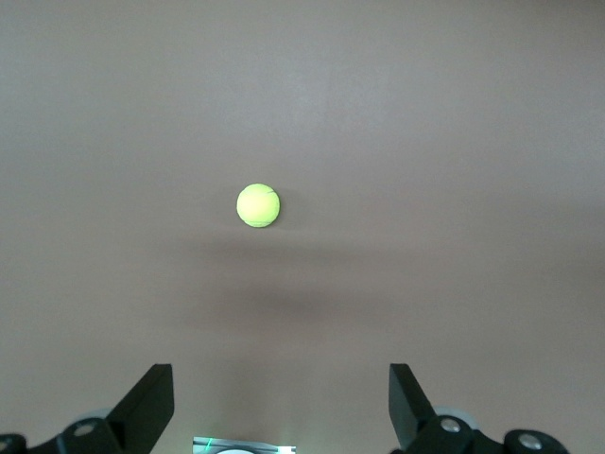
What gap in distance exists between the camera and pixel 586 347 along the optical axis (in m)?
0.641

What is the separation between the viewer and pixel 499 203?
59.2 cm

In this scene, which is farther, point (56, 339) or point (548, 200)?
point (56, 339)

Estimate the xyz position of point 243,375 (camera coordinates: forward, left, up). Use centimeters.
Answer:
(65.8, 11.2, -26.1)

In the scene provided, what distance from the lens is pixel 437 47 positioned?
21.52 inches

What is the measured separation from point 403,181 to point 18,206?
0.633 m

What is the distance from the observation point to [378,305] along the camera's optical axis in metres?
0.629

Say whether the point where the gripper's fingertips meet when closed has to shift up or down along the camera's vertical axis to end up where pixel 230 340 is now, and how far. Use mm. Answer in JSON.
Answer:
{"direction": "down", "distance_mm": 131}

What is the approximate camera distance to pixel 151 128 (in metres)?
0.575

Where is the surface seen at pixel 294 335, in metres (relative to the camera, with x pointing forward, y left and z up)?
(0.641, 0.019, -0.182)

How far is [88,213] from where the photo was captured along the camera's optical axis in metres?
0.602

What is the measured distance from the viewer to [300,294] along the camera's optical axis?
24.67 inches

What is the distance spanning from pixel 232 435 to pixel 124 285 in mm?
343

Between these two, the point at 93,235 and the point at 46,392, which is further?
the point at 46,392

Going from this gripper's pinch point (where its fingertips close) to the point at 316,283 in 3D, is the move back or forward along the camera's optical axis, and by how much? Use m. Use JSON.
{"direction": "forward", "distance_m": 0.458}

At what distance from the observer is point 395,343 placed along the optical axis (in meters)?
0.642

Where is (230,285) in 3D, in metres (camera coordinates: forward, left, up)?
(0.625, 0.128, -0.092)

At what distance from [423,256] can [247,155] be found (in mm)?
333

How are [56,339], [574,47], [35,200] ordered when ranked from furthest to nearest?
[56,339] → [35,200] → [574,47]

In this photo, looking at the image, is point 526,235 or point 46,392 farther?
point 46,392

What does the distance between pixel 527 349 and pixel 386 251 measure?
1.034ft

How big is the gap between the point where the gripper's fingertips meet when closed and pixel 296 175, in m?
0.449

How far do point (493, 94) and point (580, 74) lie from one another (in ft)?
0.431

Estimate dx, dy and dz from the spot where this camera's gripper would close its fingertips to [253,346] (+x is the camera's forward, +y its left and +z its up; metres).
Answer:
(0.482, 0.081, -0.142)

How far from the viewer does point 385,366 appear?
0.651 m

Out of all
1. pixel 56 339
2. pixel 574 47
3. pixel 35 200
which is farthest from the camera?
pixel 56 339

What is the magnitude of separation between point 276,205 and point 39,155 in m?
0.394
